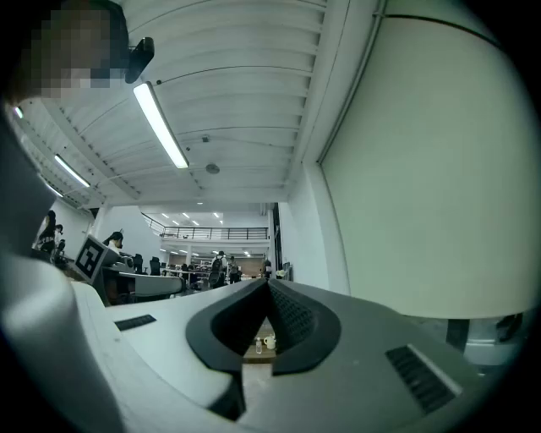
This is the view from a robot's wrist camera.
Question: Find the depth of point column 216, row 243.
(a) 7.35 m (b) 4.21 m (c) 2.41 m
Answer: (b) 4.21 m

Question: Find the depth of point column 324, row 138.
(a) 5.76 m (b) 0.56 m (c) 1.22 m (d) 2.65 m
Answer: (c) 1.22 m

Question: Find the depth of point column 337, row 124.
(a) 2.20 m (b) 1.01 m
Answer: (b) 1.01 m

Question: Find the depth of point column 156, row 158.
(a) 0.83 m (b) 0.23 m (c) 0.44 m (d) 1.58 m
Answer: (d) 1.58 m

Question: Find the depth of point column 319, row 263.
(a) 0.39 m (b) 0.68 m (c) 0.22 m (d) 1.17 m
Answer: (d) 1.17 m

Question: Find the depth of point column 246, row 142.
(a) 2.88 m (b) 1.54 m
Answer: (b) 1.54 m

